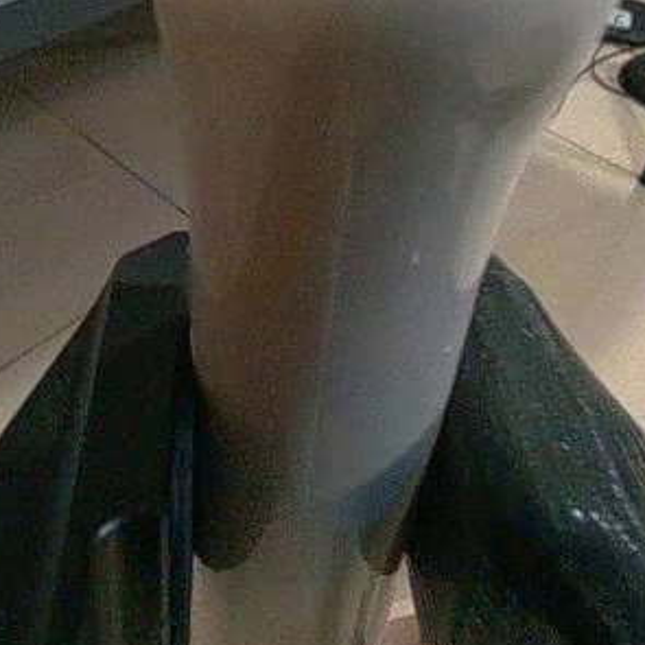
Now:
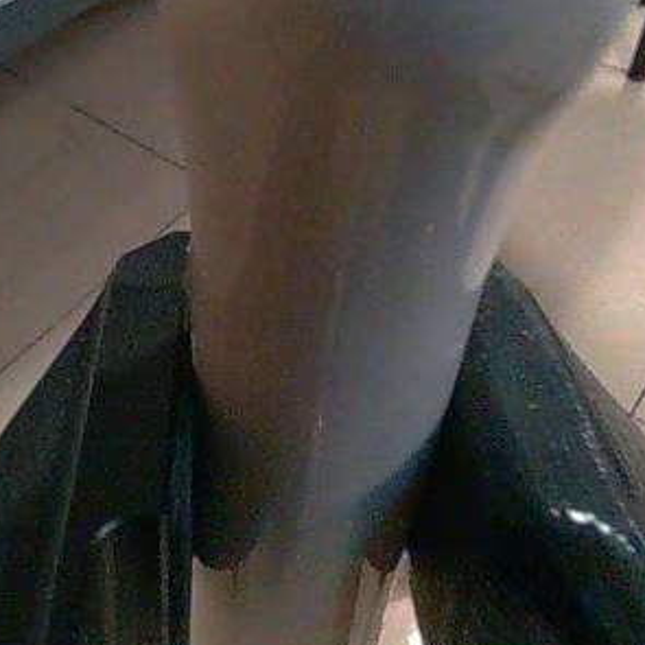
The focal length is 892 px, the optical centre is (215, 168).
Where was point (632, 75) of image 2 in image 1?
[644, 181]
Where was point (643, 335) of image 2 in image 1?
hidden
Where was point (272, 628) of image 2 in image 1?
on the gripper
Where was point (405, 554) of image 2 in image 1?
on the gripper
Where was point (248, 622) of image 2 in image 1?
on the gripper
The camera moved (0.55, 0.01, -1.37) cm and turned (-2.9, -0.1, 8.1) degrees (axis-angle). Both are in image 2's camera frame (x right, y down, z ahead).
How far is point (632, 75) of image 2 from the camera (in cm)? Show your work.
In image 1: (644, 181)
Lens distortion: small
Without the rotation = (644, 181) rotated by (2.9, 0.1, -8.1) degrees = (641, 75)
Shift in x = 641 - 632 = 9 px, too small to triangulate
Depth by eye ≈ 121.9 cm
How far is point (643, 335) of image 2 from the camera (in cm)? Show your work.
In image 1: hidden, so can't triangulate
Depth by eye ≈ 91.0 cm
